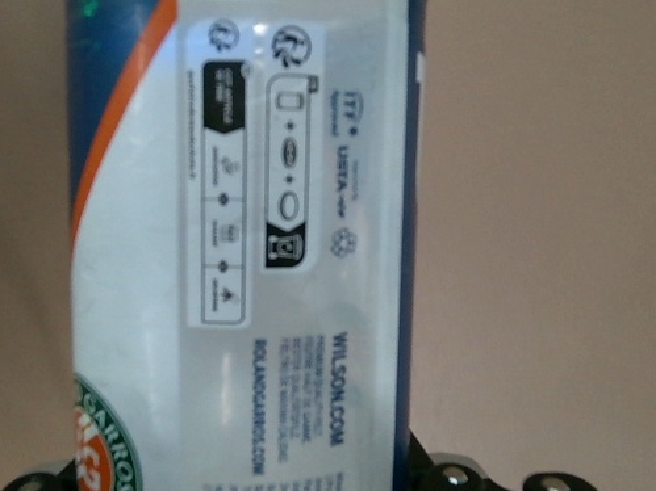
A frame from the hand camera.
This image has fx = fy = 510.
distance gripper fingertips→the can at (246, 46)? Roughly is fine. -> It measures 12 centimetres.
